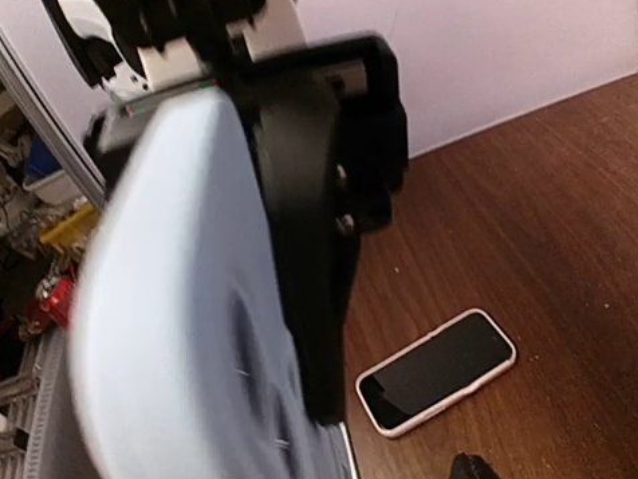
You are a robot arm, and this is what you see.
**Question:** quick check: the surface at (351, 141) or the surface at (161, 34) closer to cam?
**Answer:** The surface at (161, 34) is closest.

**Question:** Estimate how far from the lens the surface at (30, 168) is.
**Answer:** I'd estimate 84.8 centimetres.

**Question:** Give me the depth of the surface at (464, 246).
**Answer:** Roughly 52.1 centimetres.

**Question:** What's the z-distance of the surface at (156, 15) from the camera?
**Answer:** Around 9.3 centimetres.

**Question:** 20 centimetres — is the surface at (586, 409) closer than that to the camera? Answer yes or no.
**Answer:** No.

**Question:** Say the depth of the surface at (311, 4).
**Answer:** It's roughly 56.9 centimetres from the lens.

